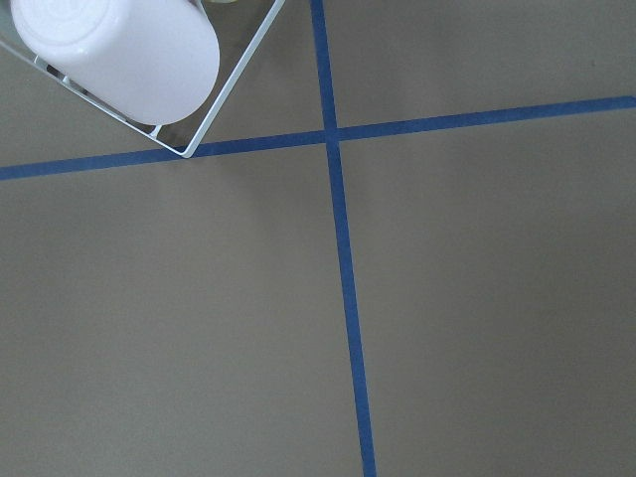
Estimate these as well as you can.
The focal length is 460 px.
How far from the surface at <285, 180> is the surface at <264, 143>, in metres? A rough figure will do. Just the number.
0.03

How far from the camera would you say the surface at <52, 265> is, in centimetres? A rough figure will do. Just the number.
36

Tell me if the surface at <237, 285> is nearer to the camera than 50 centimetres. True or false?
true

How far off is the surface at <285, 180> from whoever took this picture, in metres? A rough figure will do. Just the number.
0.36

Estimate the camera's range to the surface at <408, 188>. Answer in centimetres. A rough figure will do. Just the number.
35

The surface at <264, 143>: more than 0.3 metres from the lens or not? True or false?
true

